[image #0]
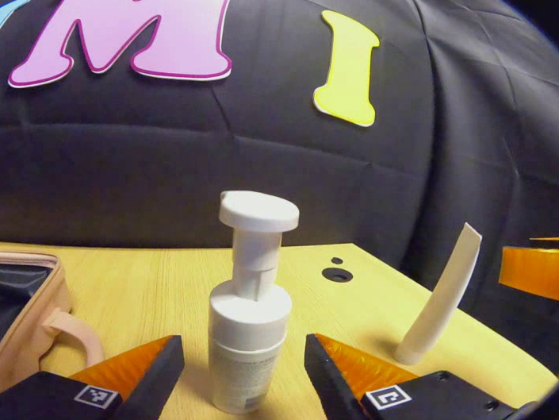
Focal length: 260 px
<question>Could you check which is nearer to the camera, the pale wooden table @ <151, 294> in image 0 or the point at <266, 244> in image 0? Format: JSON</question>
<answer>{"value": "point at <266, 244> in image 0"}</answer>
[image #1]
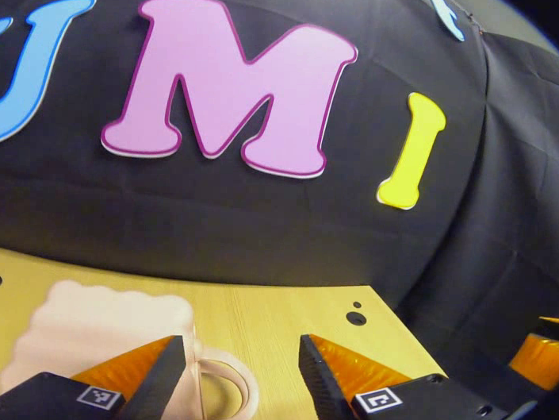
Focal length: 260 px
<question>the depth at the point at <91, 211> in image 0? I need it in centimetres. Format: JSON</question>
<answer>{"value_cm": 35.0}</answer>
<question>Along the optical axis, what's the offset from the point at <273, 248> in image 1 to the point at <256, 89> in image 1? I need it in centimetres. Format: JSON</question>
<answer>{"value_cm": -17.6}</answer>
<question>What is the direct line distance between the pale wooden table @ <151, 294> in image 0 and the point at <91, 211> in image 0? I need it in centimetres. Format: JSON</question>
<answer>{"value_cm": 20.0}</answer>
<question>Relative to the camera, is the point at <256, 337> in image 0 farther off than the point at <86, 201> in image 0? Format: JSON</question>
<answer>{"value": false}</answer>
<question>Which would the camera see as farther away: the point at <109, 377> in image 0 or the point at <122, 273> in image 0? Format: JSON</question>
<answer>{"value": "point at <122, 273> in image 0"}</answer>
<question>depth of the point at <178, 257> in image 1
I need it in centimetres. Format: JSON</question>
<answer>{"value_cm": 44.3}</answer>
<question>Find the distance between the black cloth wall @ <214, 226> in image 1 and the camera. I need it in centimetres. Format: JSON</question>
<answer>{"value_cm": 42.3}</answer>
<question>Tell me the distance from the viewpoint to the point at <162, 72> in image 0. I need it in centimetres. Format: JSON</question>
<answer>{"value_cm": 30.0}</answer>
